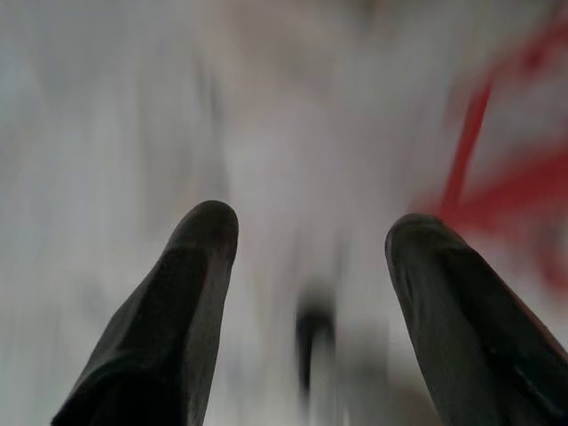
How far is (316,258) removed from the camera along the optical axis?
0.678 meters

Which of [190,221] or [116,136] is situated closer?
[190,221]

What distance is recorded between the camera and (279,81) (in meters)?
0.794

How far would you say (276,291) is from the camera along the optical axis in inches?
25.94

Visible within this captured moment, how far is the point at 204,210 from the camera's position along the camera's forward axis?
9.5 cm

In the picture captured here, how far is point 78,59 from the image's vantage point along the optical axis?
2.649 feet

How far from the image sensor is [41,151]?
769mm

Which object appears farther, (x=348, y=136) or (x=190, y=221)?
(x=348, y=136)

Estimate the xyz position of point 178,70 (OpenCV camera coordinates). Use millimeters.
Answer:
(-238, -309, 795)

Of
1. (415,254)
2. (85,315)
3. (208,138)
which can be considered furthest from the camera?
(208,138)

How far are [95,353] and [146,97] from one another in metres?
0.819

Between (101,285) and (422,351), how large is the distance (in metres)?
0.685

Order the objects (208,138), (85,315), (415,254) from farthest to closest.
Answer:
(208,138) > (85,315) > (415,254)

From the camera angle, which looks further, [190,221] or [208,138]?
[208,138]

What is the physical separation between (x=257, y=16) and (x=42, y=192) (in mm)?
607

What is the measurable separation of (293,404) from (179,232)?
0.621 m

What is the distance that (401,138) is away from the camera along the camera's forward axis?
798mm

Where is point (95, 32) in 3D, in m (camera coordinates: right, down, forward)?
(-0.436, -0.406, 0.820)

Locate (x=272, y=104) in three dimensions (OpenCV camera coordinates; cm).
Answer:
(-3.0, -23.0, 77.9)

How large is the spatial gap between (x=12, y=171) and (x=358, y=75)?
2.541 feet

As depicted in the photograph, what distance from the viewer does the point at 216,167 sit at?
0.723m

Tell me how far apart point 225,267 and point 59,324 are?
26.89 inches

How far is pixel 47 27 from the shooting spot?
81.9 cm
